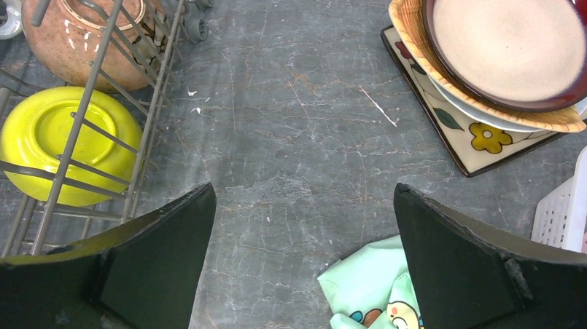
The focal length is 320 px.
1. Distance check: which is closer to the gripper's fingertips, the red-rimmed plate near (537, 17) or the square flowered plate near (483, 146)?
square flowered plate
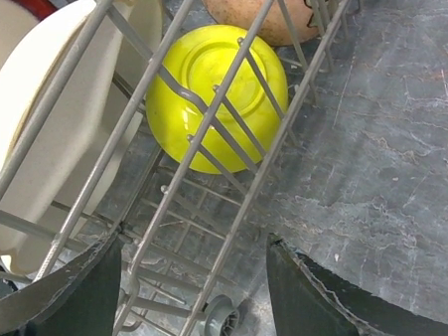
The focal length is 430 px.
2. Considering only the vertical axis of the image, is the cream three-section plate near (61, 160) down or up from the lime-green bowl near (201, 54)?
down
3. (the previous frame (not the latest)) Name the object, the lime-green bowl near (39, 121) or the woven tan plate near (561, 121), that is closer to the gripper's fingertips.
lime-green bowl
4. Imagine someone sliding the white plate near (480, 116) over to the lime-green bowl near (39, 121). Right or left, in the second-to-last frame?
left
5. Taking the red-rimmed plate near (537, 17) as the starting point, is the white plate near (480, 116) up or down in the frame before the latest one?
down
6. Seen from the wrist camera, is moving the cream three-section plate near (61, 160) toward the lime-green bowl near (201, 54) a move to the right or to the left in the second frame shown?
right
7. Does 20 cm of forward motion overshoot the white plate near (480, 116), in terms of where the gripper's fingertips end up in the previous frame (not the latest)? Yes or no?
Yes
